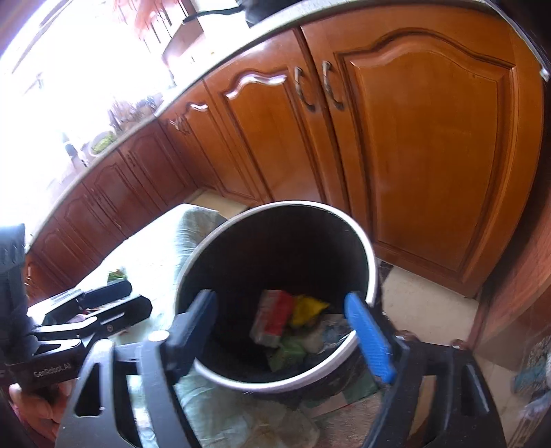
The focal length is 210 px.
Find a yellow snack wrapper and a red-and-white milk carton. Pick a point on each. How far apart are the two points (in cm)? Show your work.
Yellow snack wrapper: pixel (306, 308), depth ≈ 30.3 cm
Red-and-white milk carton: pixel (272, 322), depth ≈ 28.3 cm
Offset in the image plane ≈ 5.2 cm
Depth offset = 30.3 − 28.3 = 2.0 cm
Total distance = √(offset in the image plane² + depth offset²) = √(5.2² + 2.0²) = 5.6 cm
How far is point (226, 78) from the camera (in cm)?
50.0
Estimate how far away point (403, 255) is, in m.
0.556
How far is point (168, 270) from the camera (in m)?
0.277
